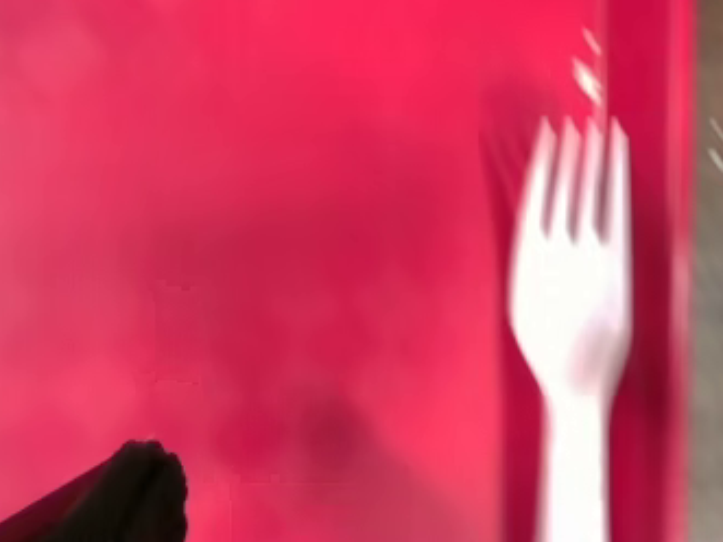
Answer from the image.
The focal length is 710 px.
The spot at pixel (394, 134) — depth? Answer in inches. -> Depth: 6 inches.
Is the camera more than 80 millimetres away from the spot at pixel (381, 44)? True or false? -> true
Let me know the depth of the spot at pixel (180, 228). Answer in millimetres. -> I'd estimate 141 millimetres.
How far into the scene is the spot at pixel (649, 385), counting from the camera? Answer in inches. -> Close to 6 inches.
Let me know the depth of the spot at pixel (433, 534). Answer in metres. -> Depth: 0.15 metres.
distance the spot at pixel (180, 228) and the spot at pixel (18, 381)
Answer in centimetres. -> It comes to 4 centimetres.
